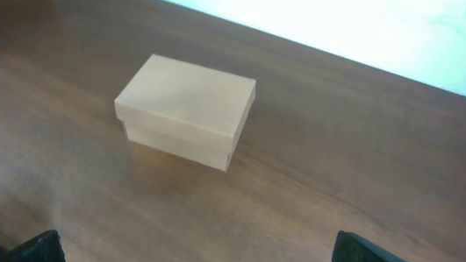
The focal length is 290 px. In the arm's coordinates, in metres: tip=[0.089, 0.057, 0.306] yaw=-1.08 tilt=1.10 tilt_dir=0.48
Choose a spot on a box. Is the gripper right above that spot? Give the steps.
Box: pixel (182, 102)
Where the gripper would land: below the image
Error right in the image: about -0.026 m
Error up in the image: about 0.294 m
Image right, in the arm's axes = (cos(yaw), sin(yaw)) = (cos(-1.08), sin(-1.08)) = (0.471, -0.882)
Image up, in the arm's axes = (-sin(yaw), cos(yaw)) = (0.882, 0.471)
Move = error right * image right + error up * image up = -0.026 * (0.471, -0.882) + 0.294 * (0.882, 0.471) = (0.247, 0.161) m
Target = tip + move = (0.089, 0.057) + (0.247, 0.161) = (0.336, 0.218) m
Length of the move = sqrt(0.247^2 + 0.161^2) = 0.295 m
Lined up (within 0.02 m)? 0.295 >= 0.02, so no
